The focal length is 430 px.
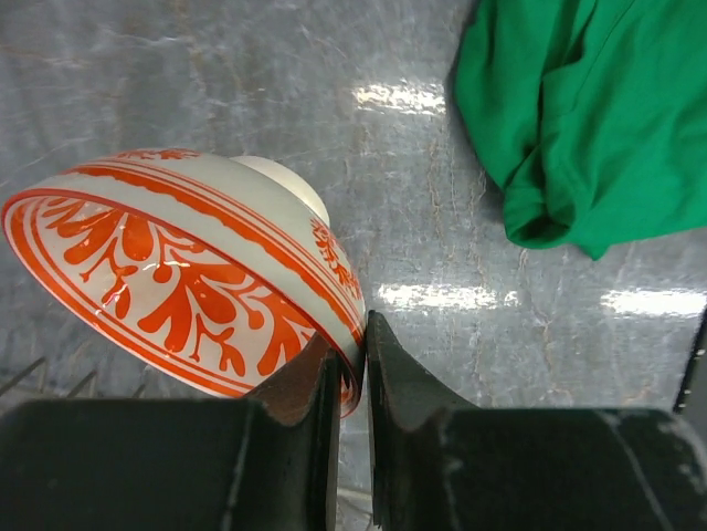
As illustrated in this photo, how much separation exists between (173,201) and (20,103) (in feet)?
0.644

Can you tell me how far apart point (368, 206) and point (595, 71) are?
13.5cm

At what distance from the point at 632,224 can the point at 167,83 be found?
0.913 feet

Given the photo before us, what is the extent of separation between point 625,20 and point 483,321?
180mm

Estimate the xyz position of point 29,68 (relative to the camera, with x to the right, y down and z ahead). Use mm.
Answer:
(-168, -101, 219)

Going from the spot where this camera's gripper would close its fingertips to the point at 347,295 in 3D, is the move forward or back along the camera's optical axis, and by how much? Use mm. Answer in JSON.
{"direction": "back", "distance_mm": 29}

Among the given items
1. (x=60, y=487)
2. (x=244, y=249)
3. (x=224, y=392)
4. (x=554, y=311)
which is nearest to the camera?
(x=60, y=487)

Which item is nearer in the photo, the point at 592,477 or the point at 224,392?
the point at 592,477

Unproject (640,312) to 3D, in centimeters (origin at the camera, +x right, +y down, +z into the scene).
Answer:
(19.4, 3.1, 29.6)

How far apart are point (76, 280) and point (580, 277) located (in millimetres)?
279

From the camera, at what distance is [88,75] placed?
222 millimetres

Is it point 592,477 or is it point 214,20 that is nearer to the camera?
point 592,477

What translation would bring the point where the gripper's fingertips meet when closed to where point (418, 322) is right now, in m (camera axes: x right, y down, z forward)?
(0.039, 0.017, 0.131)

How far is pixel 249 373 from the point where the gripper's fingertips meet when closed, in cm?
6.0

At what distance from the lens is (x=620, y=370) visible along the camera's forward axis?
12.09 inches

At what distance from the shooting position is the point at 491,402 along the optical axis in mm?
303

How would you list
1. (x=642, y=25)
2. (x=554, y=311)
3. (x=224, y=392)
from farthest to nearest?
1. (x=554, y=311)
2. (x=642, y=25)
3. (x=224, y=392)

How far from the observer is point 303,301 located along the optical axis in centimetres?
10.5

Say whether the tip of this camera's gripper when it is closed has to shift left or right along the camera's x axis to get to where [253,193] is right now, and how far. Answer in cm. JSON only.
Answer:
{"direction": "left", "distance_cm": 2.5}

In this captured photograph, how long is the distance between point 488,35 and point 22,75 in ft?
0.785

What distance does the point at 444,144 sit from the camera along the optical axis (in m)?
0.251

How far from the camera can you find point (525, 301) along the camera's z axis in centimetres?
28.4

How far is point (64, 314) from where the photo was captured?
0.254 m

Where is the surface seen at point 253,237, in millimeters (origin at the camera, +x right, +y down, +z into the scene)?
(-25, -7, 101)

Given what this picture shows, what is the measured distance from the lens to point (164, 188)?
0.325 feet

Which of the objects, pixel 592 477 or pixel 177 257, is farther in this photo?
pixel 177 257

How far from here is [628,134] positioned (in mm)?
233
